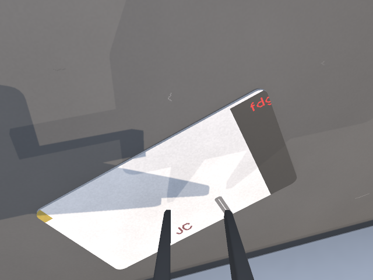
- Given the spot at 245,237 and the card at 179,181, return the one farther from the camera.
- The spot at 245,237 lies farther out.
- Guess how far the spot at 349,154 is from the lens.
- Somewhere near 0.139 metres.
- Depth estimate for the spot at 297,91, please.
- Its depth is about 0.110 metres.
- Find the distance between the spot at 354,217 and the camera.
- Maybe 0.176 metres.
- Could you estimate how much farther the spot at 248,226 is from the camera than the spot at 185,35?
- The gap is 0.068 metres.
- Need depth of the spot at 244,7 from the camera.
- 0.086 metres.
